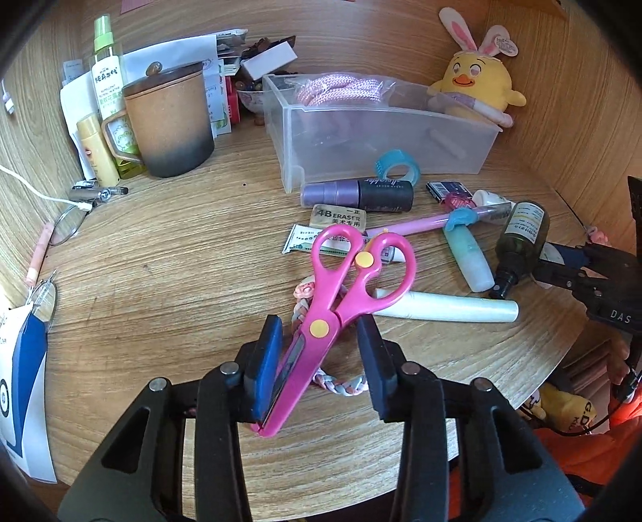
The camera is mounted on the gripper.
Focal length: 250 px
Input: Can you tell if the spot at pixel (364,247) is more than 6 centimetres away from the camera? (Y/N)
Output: Y
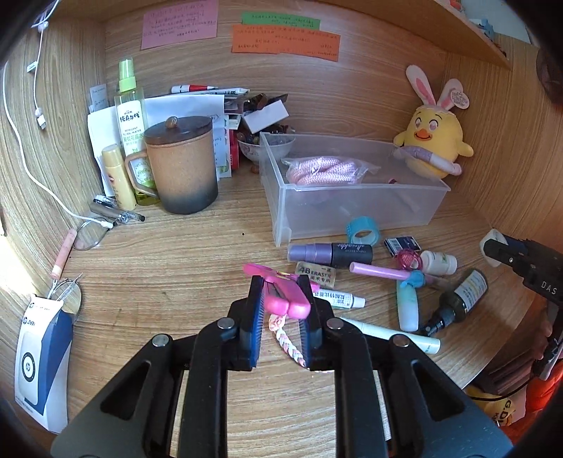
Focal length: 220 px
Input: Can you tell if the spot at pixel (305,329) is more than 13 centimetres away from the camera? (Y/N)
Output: N
